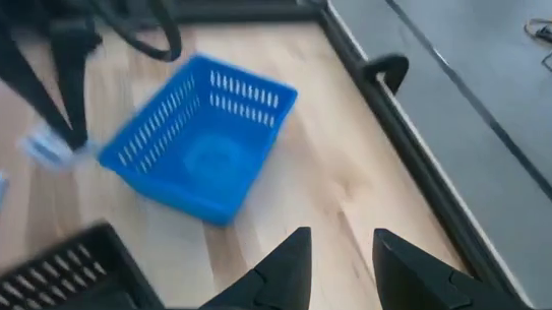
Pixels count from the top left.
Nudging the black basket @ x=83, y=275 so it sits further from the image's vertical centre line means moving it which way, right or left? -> left
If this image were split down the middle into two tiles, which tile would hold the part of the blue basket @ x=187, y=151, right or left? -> left
